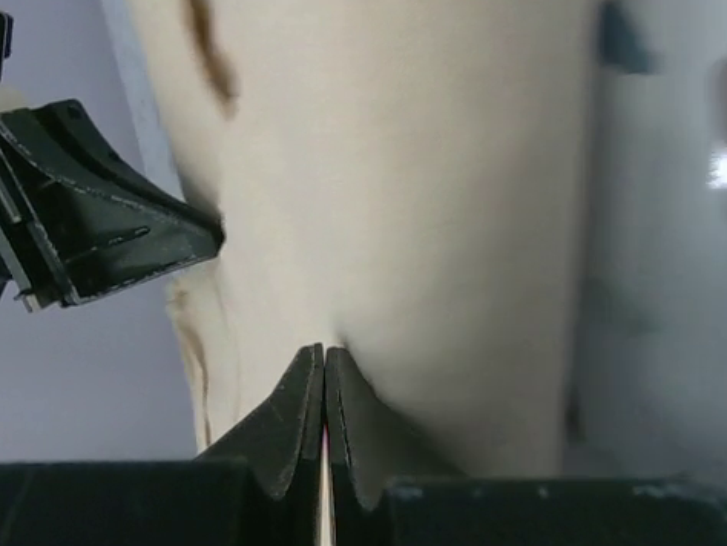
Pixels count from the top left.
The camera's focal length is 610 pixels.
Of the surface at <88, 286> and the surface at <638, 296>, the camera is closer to the surface at <638, 296>.
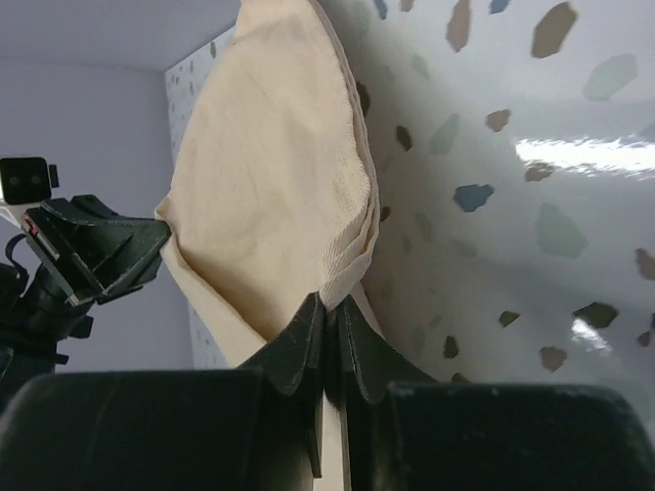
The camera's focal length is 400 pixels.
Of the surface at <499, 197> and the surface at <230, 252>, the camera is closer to the surface at <499, 197>.
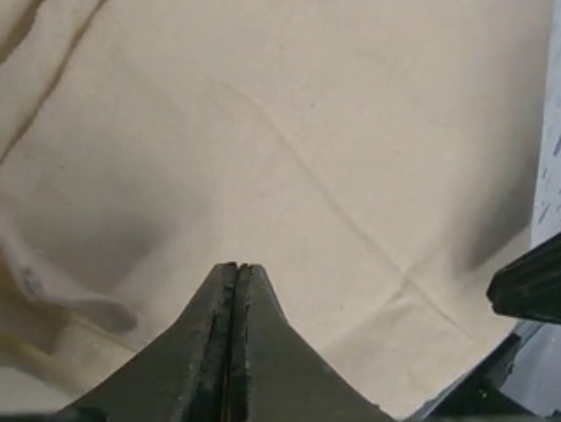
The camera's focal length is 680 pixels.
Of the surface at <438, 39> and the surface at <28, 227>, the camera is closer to the surface at <28, 227>.
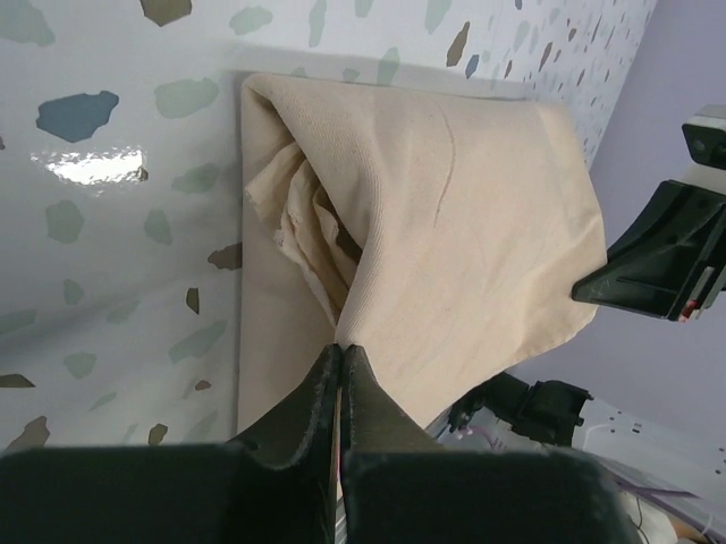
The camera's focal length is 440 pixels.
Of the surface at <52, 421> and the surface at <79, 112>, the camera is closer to the surface at <79, 112>.
